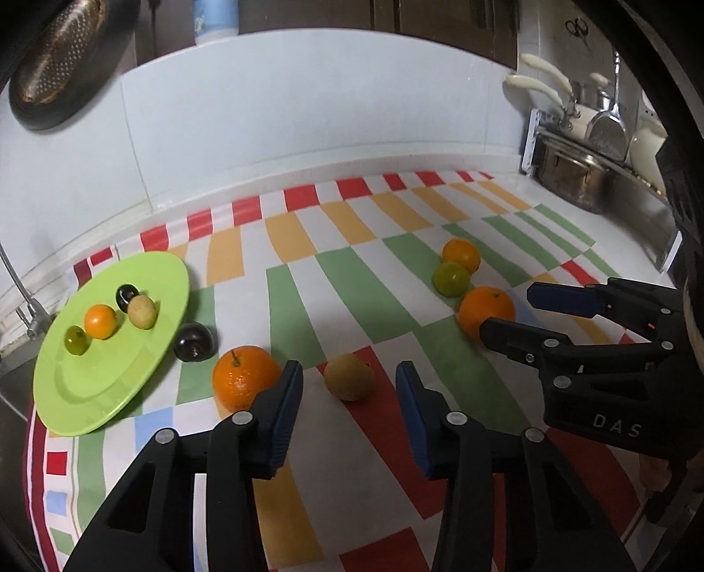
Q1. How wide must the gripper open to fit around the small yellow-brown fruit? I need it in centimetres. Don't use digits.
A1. Three centimetres.

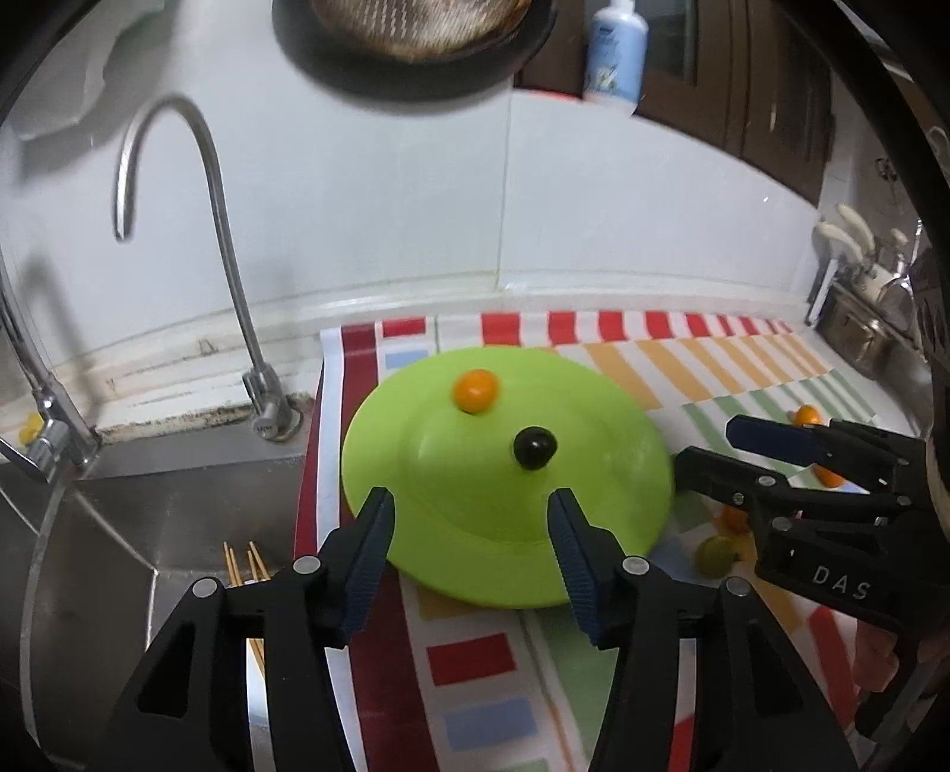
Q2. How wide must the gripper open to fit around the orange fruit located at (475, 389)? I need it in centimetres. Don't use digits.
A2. Three centimetres.

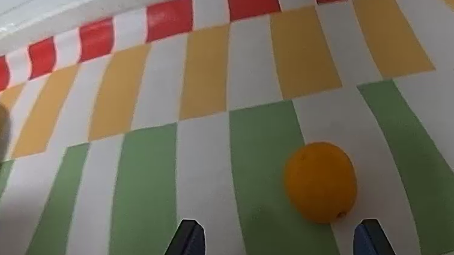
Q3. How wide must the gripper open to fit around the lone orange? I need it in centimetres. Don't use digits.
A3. Three centimetres.

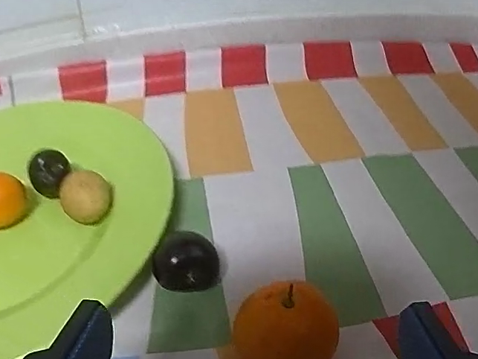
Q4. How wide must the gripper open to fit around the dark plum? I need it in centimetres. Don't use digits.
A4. Three centimetres.

